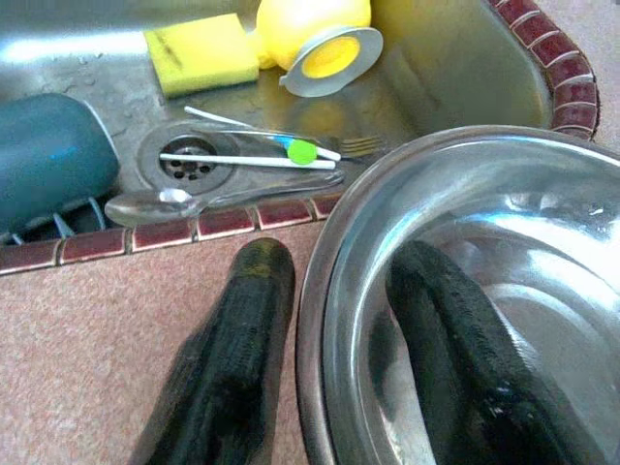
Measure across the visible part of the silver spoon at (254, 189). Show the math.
Real span ≈ 18.5 cm
Opposite edges: (106, 213), (344, 175)
Span in the image = √((344 - 106)² + (213 - 175)²) = 241 px
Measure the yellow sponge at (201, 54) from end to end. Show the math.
Real span ≈ 8.4 cm
Opposite edges: (154, 64), (250, 45)
Span in the image = √((250 - 154)² + (64 - 45)²) = 98 px
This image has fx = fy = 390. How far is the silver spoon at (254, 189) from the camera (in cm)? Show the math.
Distance from the camera = focal length × real span / span in the image = 390 × 18.5 / 241 = 29.9 cm
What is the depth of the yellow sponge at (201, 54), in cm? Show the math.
Distance from the camera = focal length × real span / span in the image = 390 × 8.4 / 98 = 33.4 cm
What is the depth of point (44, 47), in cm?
32.9
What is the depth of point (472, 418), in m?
0.062
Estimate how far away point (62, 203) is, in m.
0.235
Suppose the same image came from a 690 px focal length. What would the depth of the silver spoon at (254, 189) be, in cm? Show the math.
Distance from the camera = focal length × real span / span in the image = 690 × 18.5 / 241 = 53.0 cm
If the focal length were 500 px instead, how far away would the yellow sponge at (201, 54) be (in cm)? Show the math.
Distance from the camera = focal length × real span / span in the image = 500 × 8.4 / 98 = 42.9 cm
